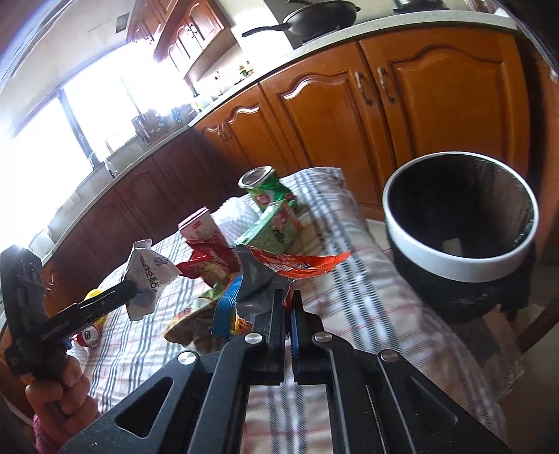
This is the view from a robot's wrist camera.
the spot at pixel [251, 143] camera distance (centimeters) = 103.1
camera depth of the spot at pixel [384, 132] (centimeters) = 54.6
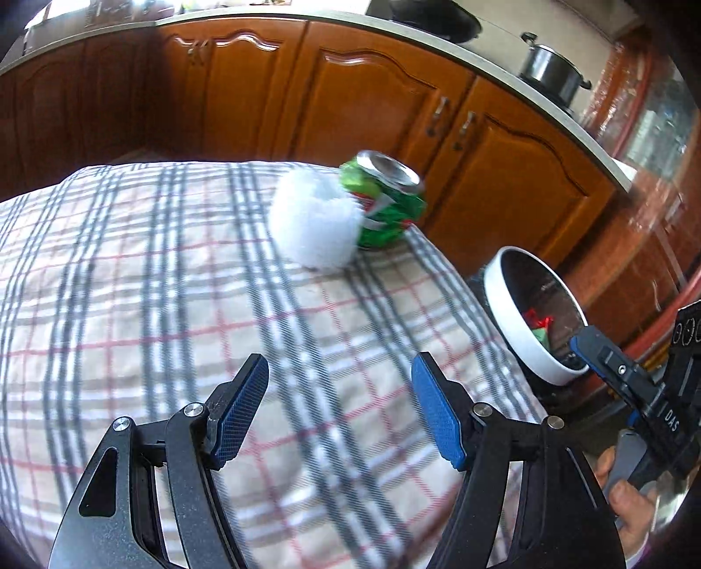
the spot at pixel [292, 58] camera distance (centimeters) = 54.2
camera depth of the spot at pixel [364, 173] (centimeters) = 19.0
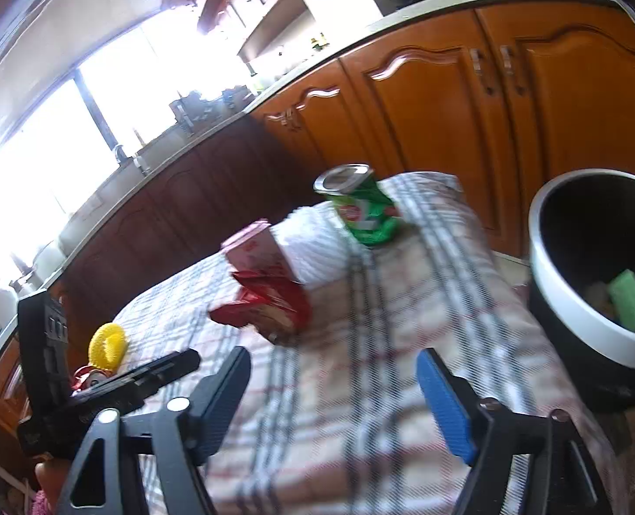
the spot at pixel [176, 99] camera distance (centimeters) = 143.7
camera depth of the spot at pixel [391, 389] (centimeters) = 14.9
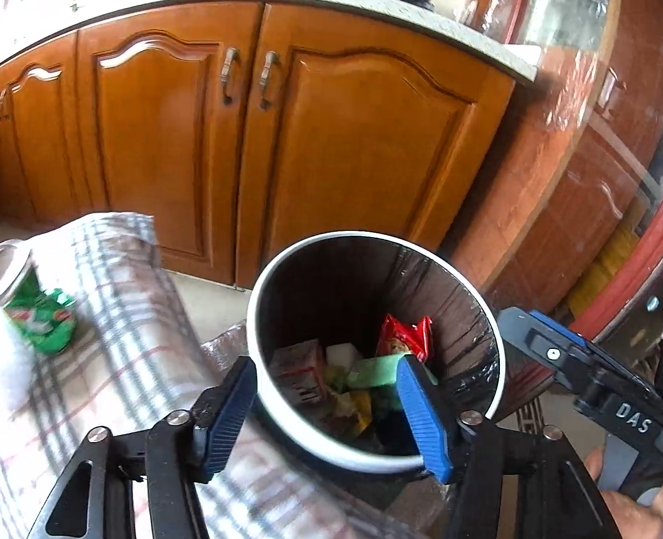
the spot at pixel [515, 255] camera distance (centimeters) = 45.9
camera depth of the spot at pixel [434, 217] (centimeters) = 58.3
